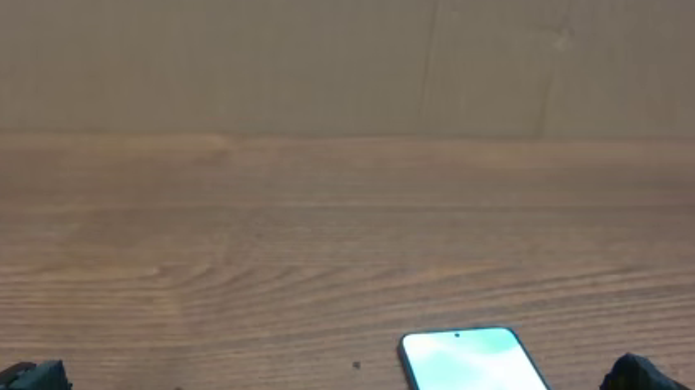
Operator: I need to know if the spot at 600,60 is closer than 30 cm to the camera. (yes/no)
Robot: no
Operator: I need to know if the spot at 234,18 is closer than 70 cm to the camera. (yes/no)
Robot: yes
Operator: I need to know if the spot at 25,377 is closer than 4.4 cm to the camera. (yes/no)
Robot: no
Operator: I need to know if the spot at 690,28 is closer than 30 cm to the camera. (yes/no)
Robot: no
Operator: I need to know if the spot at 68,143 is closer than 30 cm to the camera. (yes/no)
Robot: no
